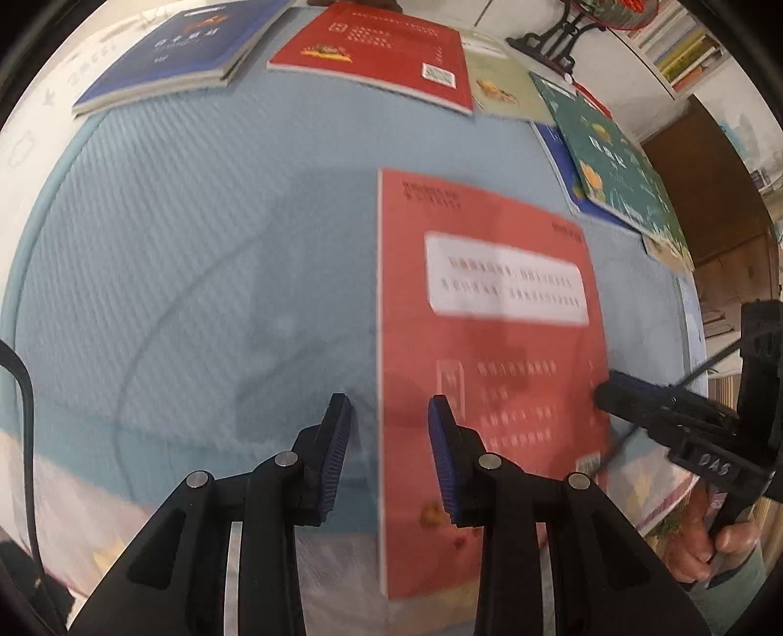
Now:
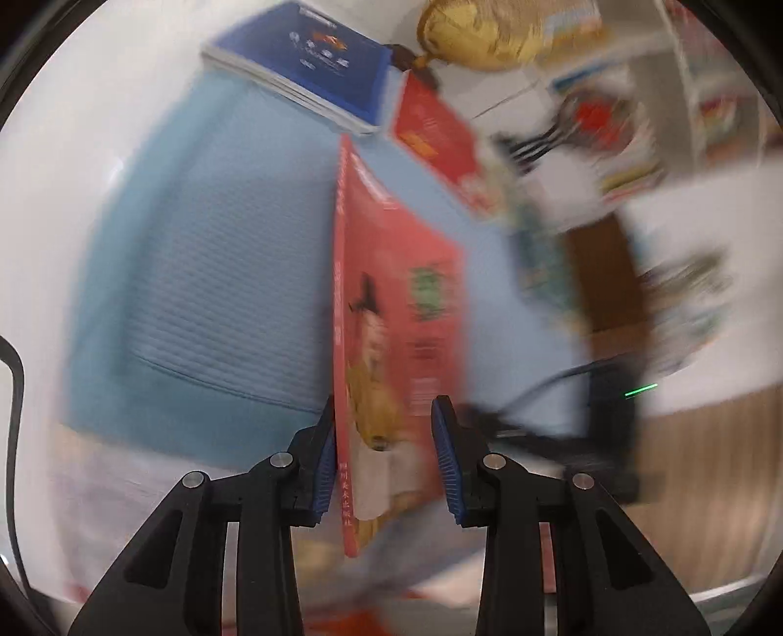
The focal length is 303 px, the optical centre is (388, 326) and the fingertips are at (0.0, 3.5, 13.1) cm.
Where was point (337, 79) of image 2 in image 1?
[195, 51]
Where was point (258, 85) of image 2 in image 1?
[115, 107]
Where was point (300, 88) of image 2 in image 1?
[147, 84]
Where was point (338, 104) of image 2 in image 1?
[185, 72]
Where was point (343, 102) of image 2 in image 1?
[193, 67]
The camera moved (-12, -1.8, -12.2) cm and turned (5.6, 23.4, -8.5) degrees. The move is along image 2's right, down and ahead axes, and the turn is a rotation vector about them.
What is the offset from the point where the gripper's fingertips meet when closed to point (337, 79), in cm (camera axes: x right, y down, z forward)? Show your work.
In image 1: (195, 51)
Lens distortion: too large to triangulate
Estimated depth ~ 20.2 cm
Right of the camera ~ -4.6 cm
Down from the camera ~ -22.1 cm
Offset = (right, down, depth) - fingertips = (-4.6, -22.1, 20.2) - (0.0, 3.5, 13.1) = (-4.6, -25.6, 7.1) cm
Between the fingers? no
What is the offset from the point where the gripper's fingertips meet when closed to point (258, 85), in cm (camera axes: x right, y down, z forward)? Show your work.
In image 1: (115, 107)
Lens distortion: too large to triangulate
Estimated depth ~ 16.0 cm
Right of the camera ~ -10.0 cm
Down from the camera ~ -18.4 cm
Offset = (right, down, depth) - fingertips = (-10.0, -18.4, 16.0) - (0.0, 3.5, 13.1) = (-10.0, -21.9, 2.9) cm
Between the fingers? no
